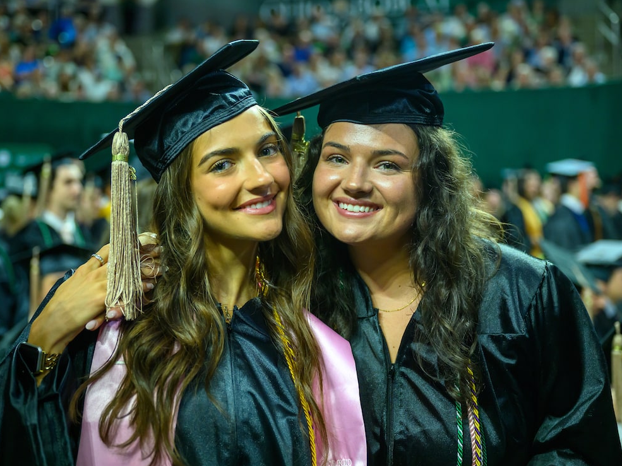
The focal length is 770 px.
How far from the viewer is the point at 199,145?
2.00m

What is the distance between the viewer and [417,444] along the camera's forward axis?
213 centimetres

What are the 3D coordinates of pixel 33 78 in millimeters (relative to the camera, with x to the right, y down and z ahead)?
(-4063, -2267, 11250)

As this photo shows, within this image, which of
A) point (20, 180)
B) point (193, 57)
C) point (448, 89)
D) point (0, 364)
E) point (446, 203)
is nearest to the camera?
point (0, 364)

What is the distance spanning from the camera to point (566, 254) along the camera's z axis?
519 cm

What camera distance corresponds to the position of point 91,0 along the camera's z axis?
15166mm

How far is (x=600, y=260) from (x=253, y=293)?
4230mm

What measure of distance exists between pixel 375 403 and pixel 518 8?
487 inches

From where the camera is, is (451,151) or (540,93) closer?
(451,151)

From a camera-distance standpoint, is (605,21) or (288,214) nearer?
(288,214)

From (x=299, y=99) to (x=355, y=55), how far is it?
11711 mm

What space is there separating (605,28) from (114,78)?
8.10 metres

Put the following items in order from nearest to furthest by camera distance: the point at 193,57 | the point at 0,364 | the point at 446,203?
the point at 0,364 → the point at 446,203 → the point at 193,57

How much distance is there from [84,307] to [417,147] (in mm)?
1048

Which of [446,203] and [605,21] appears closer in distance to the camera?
[446,203]

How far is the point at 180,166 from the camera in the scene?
2015mm

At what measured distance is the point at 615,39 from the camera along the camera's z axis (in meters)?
12.3

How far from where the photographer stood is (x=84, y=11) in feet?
49.2

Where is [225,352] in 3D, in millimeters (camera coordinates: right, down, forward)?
(-220, 309, 1994)

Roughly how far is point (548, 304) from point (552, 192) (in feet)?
28.7

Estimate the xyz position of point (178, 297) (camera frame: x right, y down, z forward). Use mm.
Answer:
(-342, 166, 1991)

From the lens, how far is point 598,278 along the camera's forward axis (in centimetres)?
559

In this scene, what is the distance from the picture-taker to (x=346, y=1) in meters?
15.2
